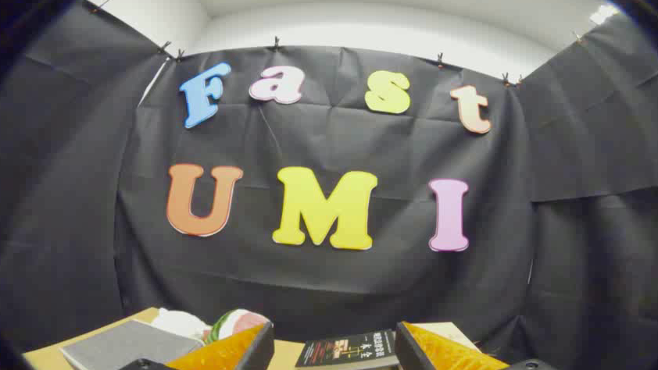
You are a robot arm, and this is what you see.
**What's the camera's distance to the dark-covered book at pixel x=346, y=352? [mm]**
Somewhere near 490 millimetres.

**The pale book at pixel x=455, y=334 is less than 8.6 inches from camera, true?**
no

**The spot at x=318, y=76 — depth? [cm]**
104.8 centimetres, roughly.

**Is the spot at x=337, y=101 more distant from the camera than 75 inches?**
no

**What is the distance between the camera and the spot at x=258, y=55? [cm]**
The spot at x=258, y=55 sits about 111.6 centimetres away.

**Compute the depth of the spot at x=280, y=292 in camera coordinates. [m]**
Around 0.786 metres.

